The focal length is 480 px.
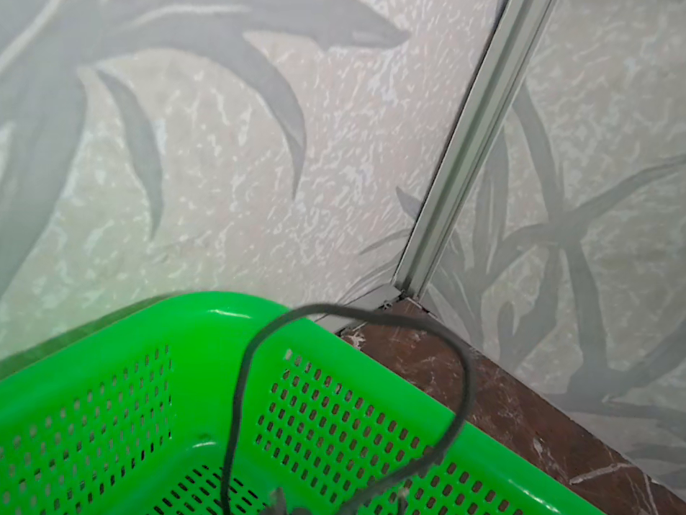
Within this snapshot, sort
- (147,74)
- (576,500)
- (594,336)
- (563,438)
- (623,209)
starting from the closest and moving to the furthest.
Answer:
(147,74) < (576,500) < (563,438) < (623,209) < (594,336)

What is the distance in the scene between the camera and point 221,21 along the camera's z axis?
0.804 ft

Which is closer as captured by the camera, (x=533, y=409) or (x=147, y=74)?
(x=147, y=74)

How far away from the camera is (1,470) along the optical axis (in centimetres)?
18.7

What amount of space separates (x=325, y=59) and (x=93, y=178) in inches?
6.70

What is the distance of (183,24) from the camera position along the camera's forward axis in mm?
229

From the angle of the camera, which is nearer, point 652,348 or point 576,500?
point 576,500

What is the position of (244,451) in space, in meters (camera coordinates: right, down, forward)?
(-0.066, 0.119, 0.313)

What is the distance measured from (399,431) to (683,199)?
347mm

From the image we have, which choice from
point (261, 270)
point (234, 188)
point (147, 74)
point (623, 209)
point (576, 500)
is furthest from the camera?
point (623, 209)

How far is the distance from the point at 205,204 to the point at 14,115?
0.411ft

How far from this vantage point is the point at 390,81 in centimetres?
40.0

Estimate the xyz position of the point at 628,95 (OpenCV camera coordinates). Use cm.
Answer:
(24.8, -13.4, 46.4)

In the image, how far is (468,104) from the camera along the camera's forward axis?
20.11 inches

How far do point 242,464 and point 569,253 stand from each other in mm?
383

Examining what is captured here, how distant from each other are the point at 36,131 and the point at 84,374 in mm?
106

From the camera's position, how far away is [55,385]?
0.668 feet

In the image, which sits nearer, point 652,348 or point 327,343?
point 327,343

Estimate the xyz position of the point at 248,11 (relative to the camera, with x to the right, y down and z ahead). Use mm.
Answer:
(-52, -123, 256)

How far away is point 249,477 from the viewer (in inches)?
11.98

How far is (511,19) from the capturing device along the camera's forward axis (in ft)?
1.545

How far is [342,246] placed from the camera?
0.476 m

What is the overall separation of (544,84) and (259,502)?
0.436m
